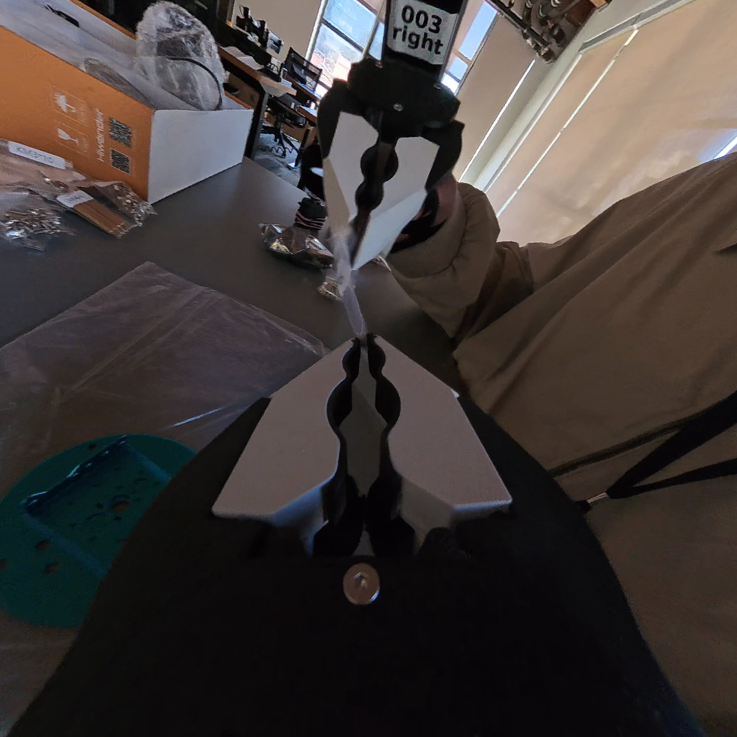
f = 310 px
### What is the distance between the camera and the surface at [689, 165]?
Approximately 74.1 inches

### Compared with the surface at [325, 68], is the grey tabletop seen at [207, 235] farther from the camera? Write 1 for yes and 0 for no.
0

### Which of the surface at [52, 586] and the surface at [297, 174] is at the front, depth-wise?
The surface at [52, 586]

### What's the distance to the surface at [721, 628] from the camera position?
Approximately 6.4 inches

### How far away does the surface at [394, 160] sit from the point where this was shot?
Approximately 7.1 inches

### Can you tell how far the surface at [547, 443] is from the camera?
Approximately 10.8 inches

